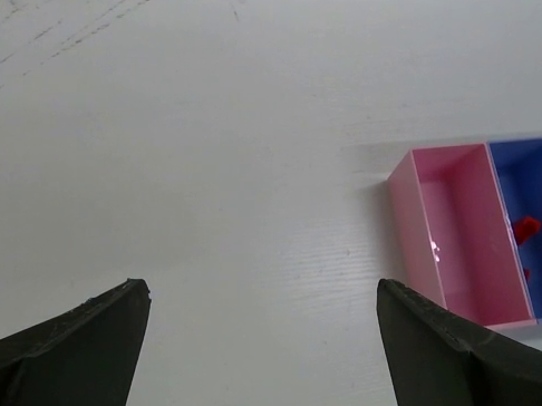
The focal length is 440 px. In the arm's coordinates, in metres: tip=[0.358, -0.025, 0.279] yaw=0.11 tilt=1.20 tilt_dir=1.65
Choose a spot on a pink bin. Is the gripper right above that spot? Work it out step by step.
Pink bin: pixel (452, 235)
Spot straight below the gripper: (249, 347)
Offset right in the image ~ 0.203 m
Offset up in the image ~ 0.110 m
Image right, in the arm's axes = (cos(yaw), sin(yaw)) = (cos(0.11), sin(0.11)) = (0.994, 0.110)
Image up, in the arm's axes = (-sin(yaw), cos(yaw)) = (-0.110, 0.994)
Move = offset right * image right + offset up * image up = 0.203 * (0.994, 0.110) + 0.110 * (-0.110, 0.994) = (0.190, 0.132) m
New position = tip + move = (0.358, -0.025) + (0.190, 0.132) = (0.548, 0.107) m
Length of the move = sqrt(0.190**2 + 0.132**2) = 0.231 m
Lined up (within 0.02 m)? 0.231 >= 0.02, so no
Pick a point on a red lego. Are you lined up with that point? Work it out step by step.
Red lego: pixel (525, 231)
Spot straight below the gripper: (249, 347)
Offset right in the image ~ 0.269 m
Offset up in the image ~ 0.108 m
Image right, in the arm's axes = (cos(yaw), sin(yaw)) = (cos(0.11), sin(0.11)) = (0.994, 0.110)
Image up, in the arm's axes = (-sin(yaw), cos(yaw)) = (-0.110, 0.994)
Move = offset right * image right + offset up * image up = 0.269 * (0.994, 0.110) + 0.108 * (-0.110, 0.994) = (0.256, 0.137) m
New position = tip + move = (0.358, -0.025) + (0.256, 0.137) = (0.614, 0.112) m
Length of the move = sqrt(0.256**2 + 0.137**2) = 0.290 m
Lined up (within 0.02 m)? 0.290 >= 0.02, so no
